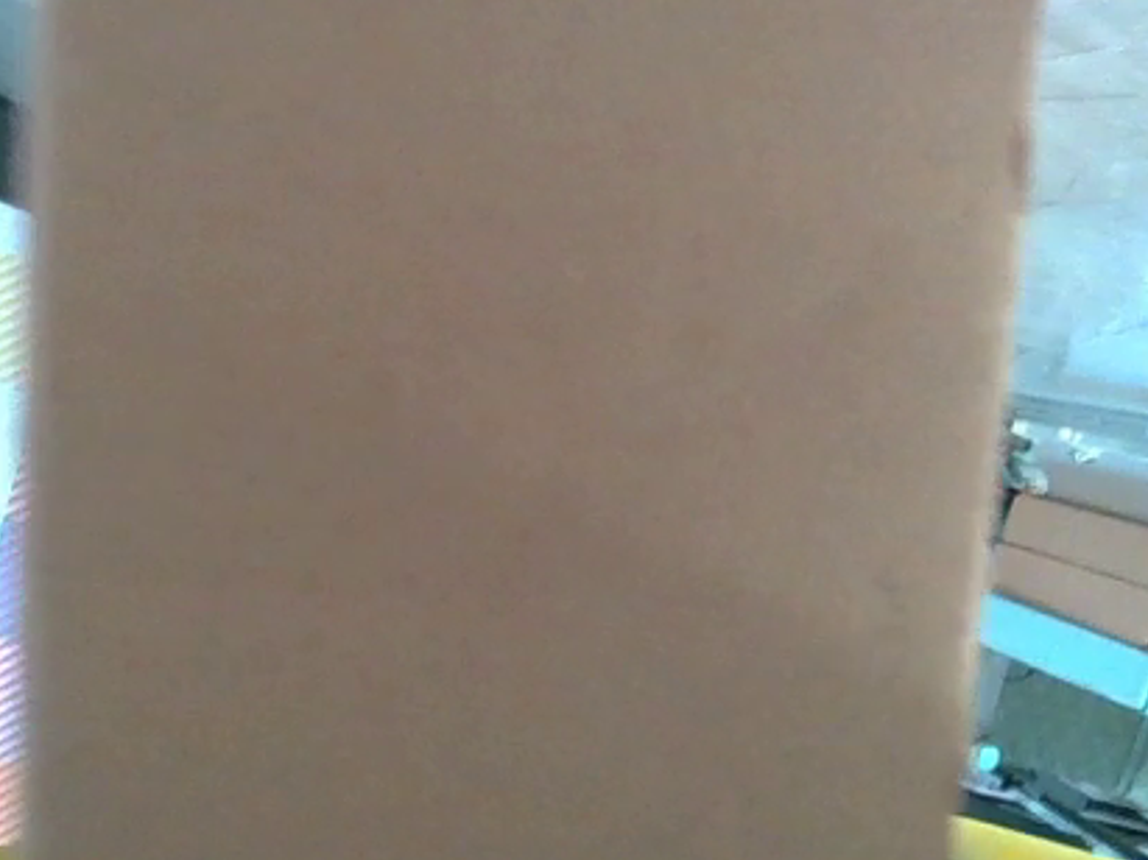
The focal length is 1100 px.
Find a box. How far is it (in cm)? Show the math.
Location: (512, 400)
Edges: (29, 450), (993, 459)
Size in pixels = √((993 - 29)² + (459 - 450)²) = 964 px
True size ≈ 4.8 cm
Distance from the camera = focal length · true size / size in pixels = 1100 · 4.8 / 964 = 5.5 cm
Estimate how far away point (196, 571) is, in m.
0.054
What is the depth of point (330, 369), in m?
0.053
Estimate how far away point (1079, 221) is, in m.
0.168
